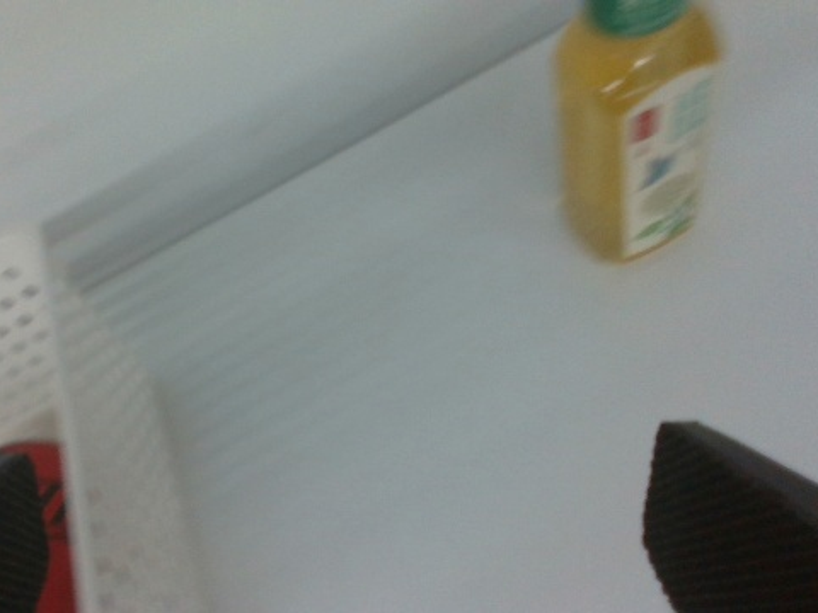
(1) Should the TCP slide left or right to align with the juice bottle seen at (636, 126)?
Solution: right
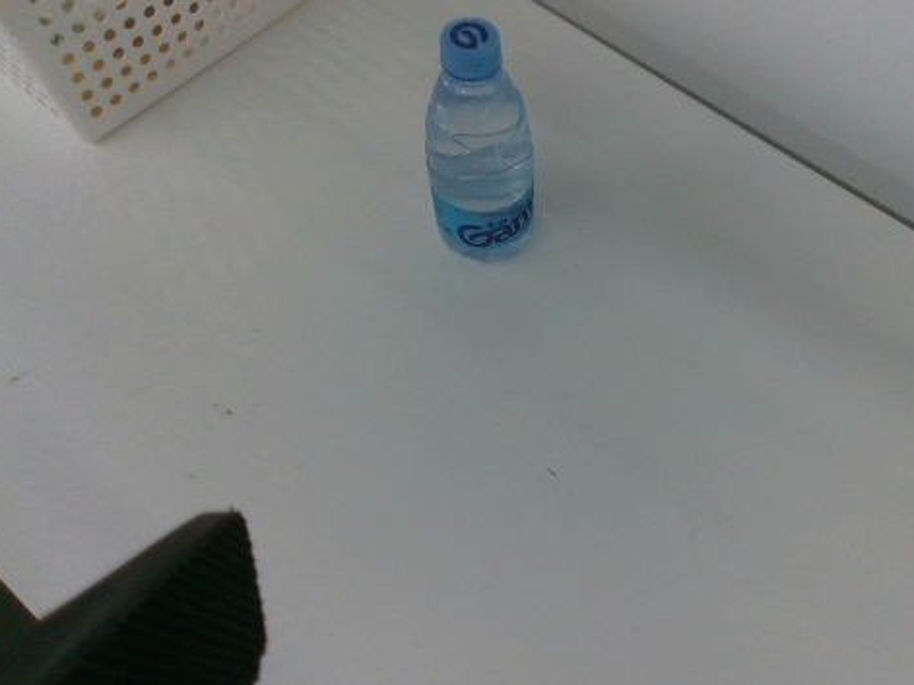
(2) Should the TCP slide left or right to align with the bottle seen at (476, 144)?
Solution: left
